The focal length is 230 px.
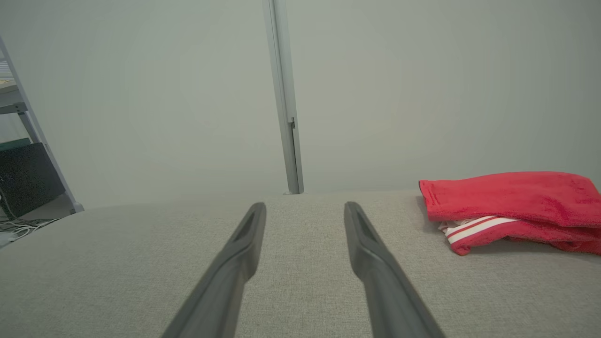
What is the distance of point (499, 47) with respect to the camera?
0.582m

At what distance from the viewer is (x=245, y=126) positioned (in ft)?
2.585

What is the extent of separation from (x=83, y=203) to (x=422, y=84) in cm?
140.2

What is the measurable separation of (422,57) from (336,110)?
0.266 metres

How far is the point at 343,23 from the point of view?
62.3 cm

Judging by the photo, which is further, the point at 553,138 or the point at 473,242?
the point at 553,138

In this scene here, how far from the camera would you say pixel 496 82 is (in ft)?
2.015

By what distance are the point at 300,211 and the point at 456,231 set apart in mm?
236

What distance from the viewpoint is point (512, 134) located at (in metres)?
0.655

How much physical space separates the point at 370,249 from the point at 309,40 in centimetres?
71.9

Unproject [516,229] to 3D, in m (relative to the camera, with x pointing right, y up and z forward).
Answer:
(0.256, -0.050, 0.267)

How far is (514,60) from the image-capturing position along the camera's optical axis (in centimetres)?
58.6

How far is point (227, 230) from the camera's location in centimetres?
38.1

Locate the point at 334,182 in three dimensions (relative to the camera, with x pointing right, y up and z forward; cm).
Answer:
(11.6, 1.6, 80.3)

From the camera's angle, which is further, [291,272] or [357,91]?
[357,91]

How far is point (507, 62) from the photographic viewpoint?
23.29 inches

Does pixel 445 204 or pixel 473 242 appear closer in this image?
pixel 473 242

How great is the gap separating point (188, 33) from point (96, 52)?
34.9 cm

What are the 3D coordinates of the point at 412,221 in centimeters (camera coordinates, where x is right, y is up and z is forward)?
(17.4, -5.4, 36.1)

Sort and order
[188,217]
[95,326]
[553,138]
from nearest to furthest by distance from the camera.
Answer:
[95,326]
[188,217]
[553,138]

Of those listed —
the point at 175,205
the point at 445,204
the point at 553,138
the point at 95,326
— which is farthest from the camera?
the point at 553,138

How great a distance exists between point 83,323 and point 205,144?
0.666 m

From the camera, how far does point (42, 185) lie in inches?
63.33
